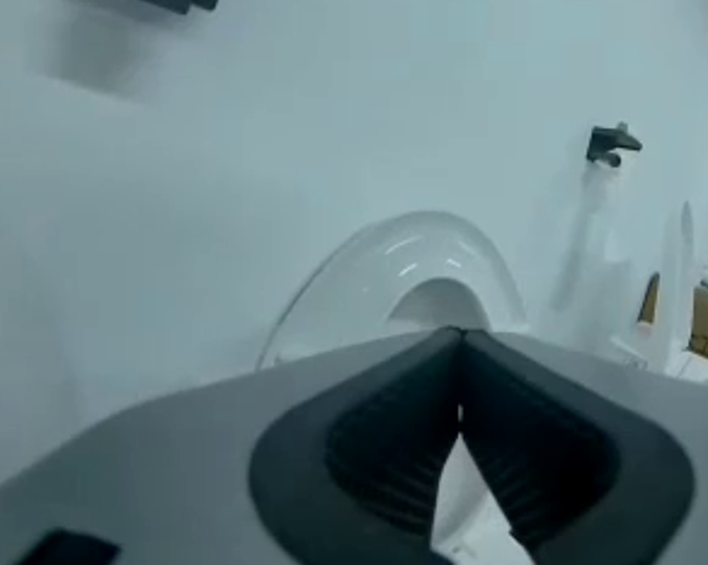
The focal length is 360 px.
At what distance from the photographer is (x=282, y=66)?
1.548 ft

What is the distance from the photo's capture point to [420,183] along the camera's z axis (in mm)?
647

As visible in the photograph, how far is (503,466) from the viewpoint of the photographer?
0.10 m

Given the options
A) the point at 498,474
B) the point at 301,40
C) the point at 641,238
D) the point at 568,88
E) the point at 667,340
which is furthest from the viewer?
the point at 641,238

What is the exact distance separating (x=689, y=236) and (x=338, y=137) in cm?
117.3

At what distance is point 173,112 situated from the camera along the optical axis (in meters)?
0.45

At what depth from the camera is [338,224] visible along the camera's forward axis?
0.61 meters

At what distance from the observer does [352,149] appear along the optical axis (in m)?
0.57

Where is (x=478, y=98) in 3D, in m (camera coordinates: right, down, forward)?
(0.238, -0.355, 0.622)

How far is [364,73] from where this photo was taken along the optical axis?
520 millimetres

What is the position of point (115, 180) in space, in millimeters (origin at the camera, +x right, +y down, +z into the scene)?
(-320, -111, 458)

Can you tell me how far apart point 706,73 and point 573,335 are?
1573mm

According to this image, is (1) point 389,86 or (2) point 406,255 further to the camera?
(1) point 389,86

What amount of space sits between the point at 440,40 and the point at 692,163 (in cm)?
166.9

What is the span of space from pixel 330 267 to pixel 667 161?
1577 mm

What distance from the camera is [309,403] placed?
0.09 meters

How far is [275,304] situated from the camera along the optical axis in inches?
24.51

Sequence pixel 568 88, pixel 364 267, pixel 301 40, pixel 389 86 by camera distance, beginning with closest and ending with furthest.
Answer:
pixel 364 267, pixel 301 40, pixel 389 86, pixel 568 88

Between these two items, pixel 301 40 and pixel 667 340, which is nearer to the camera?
pixel 301 40

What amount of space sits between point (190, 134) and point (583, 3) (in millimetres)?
964

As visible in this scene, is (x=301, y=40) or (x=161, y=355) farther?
(x=161, y=355)

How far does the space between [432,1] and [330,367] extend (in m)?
0.65

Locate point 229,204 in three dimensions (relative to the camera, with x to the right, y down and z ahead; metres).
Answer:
(-0.182, -0.103, 0.530)
